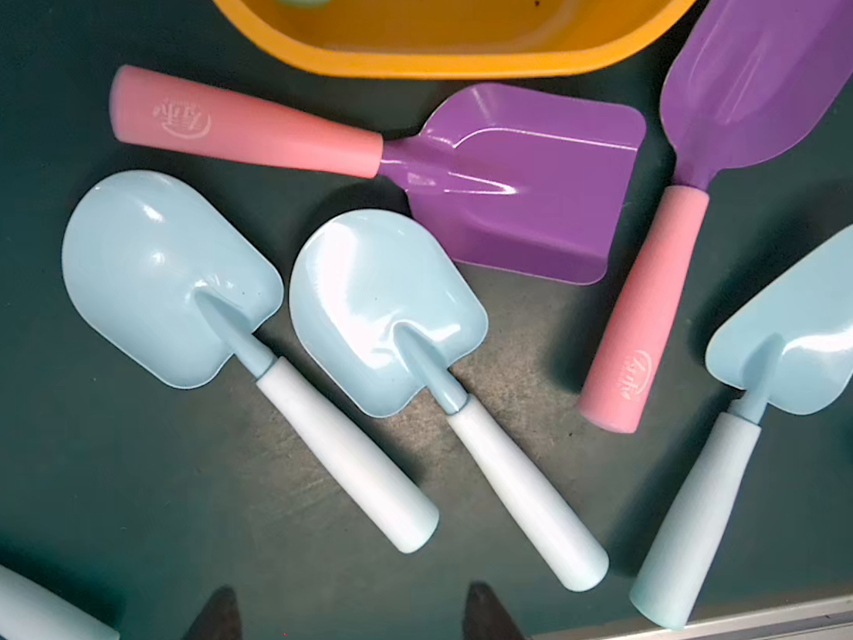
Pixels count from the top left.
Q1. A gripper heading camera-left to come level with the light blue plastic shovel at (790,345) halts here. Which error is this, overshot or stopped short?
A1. Overshot.

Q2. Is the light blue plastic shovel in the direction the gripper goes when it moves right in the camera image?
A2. Yes.

